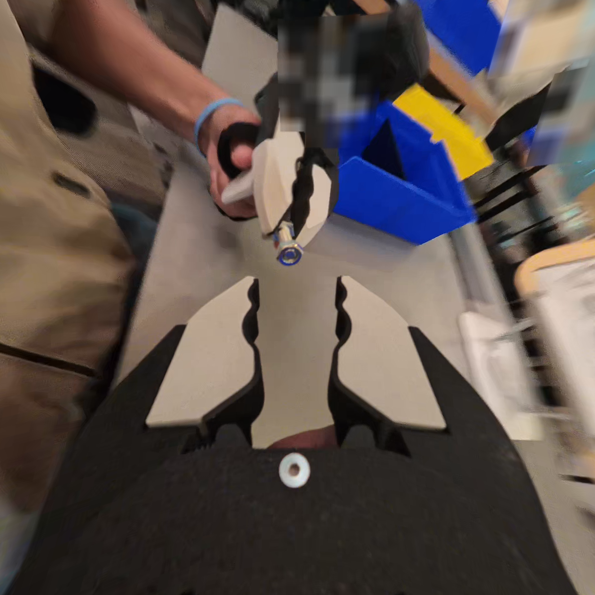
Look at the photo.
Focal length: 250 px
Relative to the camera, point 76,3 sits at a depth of 0.221 metres.
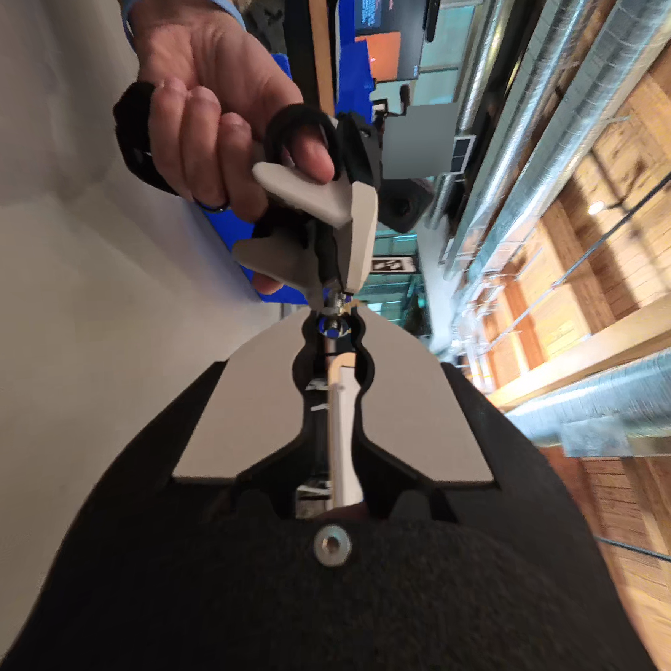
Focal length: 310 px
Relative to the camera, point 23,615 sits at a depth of 0.142 metres.
